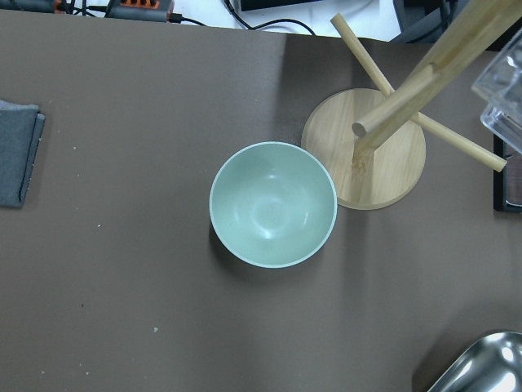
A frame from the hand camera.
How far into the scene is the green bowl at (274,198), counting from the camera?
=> 43.9 cm.
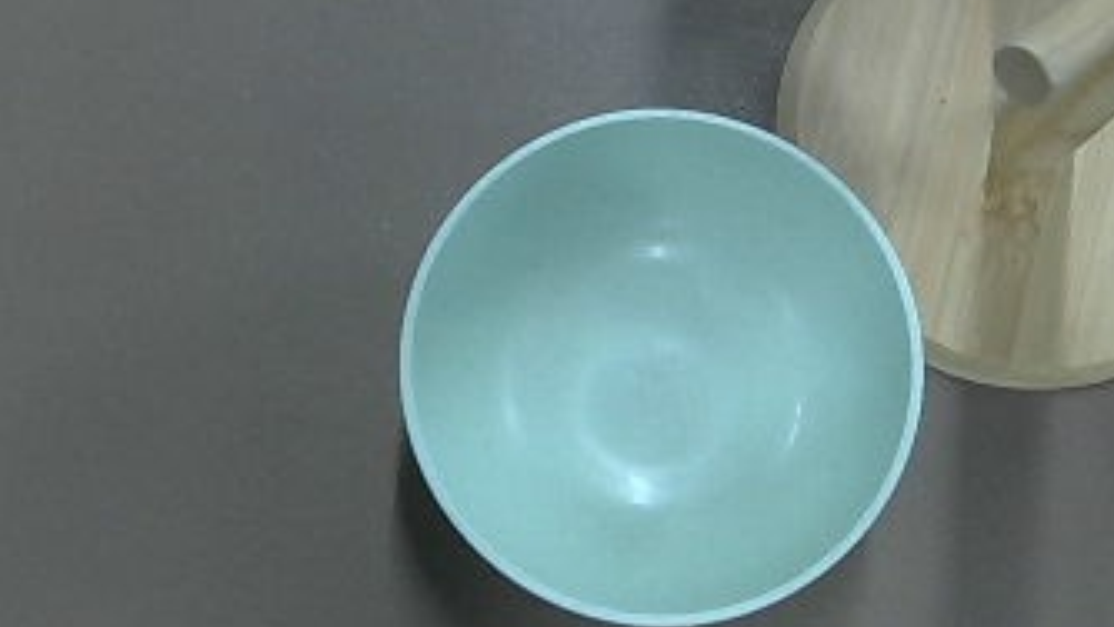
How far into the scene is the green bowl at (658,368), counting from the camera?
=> 43.8 cm.
